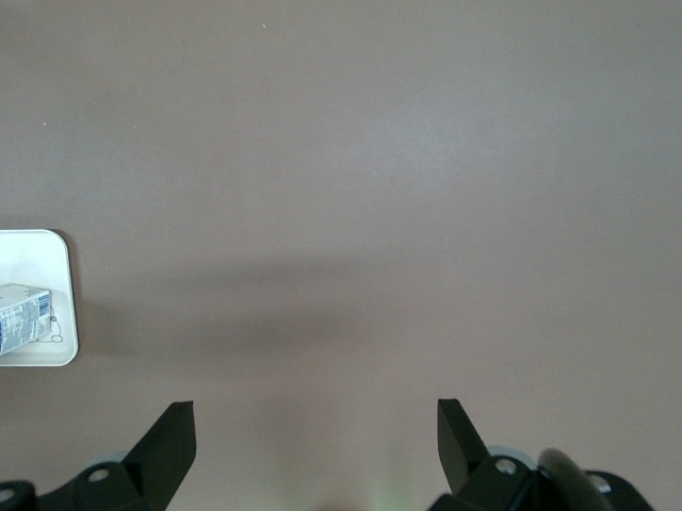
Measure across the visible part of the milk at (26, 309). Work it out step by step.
True size ≈ 8.8 cm
Edge pixels: (26, 286), (26, 344)
Size in pixels = 344 - 286 = 58 px
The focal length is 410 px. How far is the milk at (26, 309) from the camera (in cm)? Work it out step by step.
Depth = focal length · true size / size in pixels = 410 · 8.8 / 58 = 62.2 cm
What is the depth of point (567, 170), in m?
0.587
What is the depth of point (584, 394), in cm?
63.4
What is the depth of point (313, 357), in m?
0.644
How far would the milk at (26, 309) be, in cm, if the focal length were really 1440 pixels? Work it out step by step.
Depth = focal length · true size / size in pixels = 1440 · 8.8 / 58 = 218.5 cm
